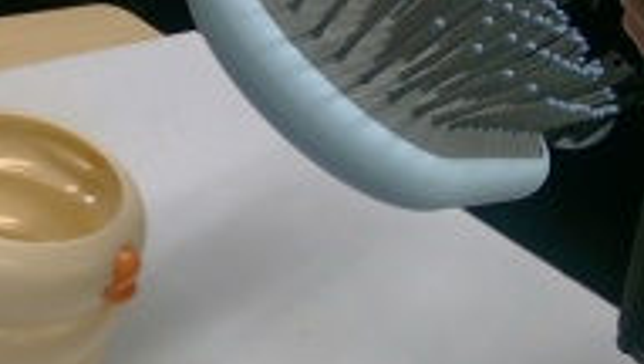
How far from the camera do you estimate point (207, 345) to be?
368mm

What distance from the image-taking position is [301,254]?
1.530ft

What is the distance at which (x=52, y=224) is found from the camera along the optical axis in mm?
298

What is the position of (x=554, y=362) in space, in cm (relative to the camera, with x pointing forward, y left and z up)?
(49.4, -14.3, -11.3)

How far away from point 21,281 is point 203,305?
0.570ft

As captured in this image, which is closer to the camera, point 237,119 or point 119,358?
point 119,358

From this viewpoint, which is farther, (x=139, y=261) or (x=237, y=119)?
(x=237, y=119)

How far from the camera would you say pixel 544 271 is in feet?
1.916

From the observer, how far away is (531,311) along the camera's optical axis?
0.531 metres

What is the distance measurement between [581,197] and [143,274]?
0.987 metres

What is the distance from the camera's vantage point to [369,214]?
54.5 centimetres

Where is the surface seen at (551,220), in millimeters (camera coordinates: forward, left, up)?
(1267, -364, -62)

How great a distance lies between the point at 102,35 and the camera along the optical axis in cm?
63.6

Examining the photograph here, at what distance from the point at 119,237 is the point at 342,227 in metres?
0.276

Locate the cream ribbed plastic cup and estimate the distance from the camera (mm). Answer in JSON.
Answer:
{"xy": [5, 267], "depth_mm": 220}

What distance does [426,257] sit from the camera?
20.84 inches

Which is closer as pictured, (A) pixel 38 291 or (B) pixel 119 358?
(A) pixel 38 291

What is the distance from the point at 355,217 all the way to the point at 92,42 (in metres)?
0.279
